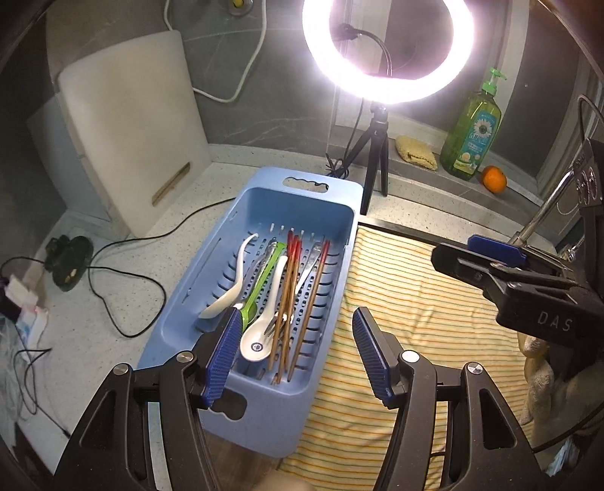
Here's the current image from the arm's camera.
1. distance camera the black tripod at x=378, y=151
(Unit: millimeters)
367
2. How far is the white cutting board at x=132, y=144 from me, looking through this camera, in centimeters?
29.2
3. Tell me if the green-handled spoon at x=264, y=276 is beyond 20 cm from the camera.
yep
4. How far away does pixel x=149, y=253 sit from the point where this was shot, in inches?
14.1
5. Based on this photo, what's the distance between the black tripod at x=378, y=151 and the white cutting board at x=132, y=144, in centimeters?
43.1
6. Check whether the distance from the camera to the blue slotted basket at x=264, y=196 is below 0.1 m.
nope
